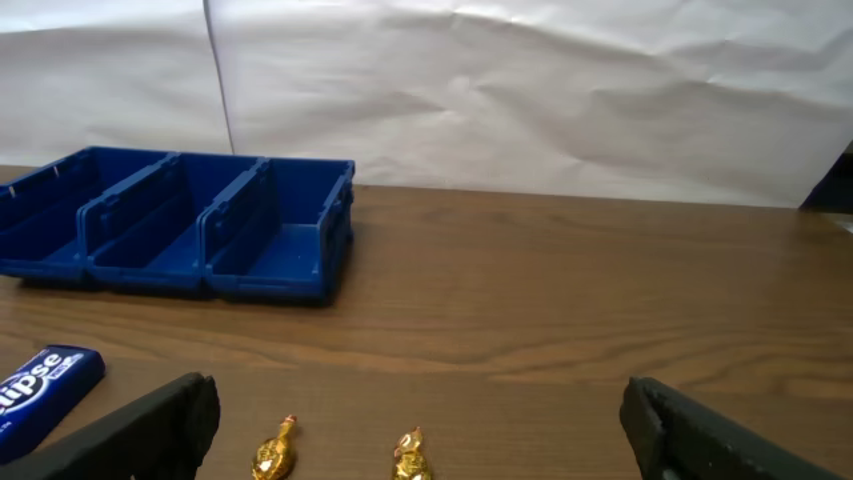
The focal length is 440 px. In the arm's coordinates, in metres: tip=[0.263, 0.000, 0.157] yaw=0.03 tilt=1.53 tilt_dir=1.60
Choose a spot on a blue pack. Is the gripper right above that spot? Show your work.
Blue pack: at (39, 387)
Going straight down, the gripper lands: below the picture
Error right in the picture ≈ -0.232 m
Error up in the picture ≈ 0.109 m
Picture right, in the arm's axes = (cos(yaw), sin(yaw)) = (cos(0.03), sin(0.03)) = (1.000, 0.030)
Picture up, in the arm's axes = (-sin(yaw), cos(yaw)) = (-0.030, 1.000)
Move = error right × picture right + error up × picture up = -0.232 × (1.000, 0.030) + 0.109 × (-0.030, 1.000) = (-0.235, 0.102) m
New position = tip + move = (0.263, 0.000) + (-0.235, 0.102) = (0.028, 0.102) m
Length of the move = √((-0.235)² + 0.102²) = 0.256 m
Lined up (within 0.02 m)? 0.256 ≥ 0.02, so no
